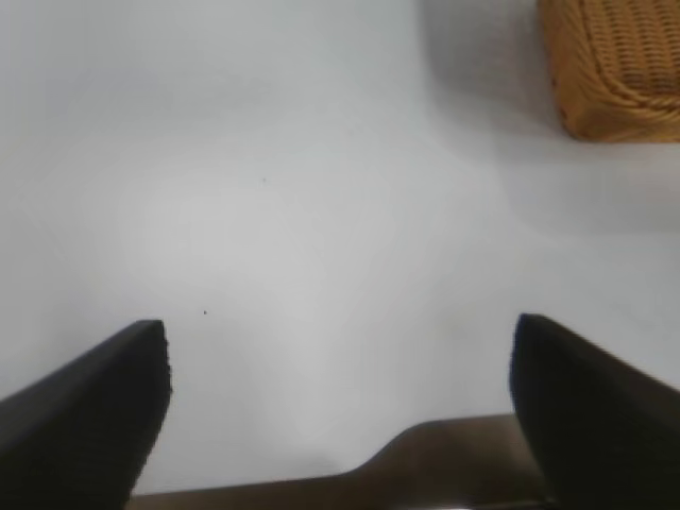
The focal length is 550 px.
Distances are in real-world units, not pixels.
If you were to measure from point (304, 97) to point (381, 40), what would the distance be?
0.249 ft

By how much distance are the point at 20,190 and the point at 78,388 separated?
1.006 ft

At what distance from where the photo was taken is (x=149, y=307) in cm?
32.3

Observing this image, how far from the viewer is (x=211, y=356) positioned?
31.7 centimetres

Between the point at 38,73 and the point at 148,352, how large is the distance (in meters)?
0.340

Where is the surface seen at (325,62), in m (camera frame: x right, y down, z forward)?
(-0.015, -0.128, 0.395)

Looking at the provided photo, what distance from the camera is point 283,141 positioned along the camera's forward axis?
0.370m

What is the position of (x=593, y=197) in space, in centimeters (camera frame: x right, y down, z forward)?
(16.6, -2.9, 37.1)

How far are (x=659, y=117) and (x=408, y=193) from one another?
0.482ft

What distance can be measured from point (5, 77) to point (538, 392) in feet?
1.306

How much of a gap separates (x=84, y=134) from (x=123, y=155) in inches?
1.20

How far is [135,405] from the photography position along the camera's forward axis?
0.346 feet

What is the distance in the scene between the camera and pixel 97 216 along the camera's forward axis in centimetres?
34.0

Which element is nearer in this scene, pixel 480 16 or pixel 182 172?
pixel 182 172

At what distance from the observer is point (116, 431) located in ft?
0.323

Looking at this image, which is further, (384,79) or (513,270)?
(384,79)

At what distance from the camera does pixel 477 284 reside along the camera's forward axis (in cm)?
34.4

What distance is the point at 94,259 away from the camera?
1.084 feet

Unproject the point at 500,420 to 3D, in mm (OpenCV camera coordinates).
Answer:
(89, 104, 318)

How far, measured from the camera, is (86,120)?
0.364 m

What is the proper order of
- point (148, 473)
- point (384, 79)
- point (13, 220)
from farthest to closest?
point (384, 79) → point (13, 220) → point (148, 473)

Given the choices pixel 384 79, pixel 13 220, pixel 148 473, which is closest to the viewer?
pixel 148 473

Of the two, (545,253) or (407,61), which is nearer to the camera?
(545,253)
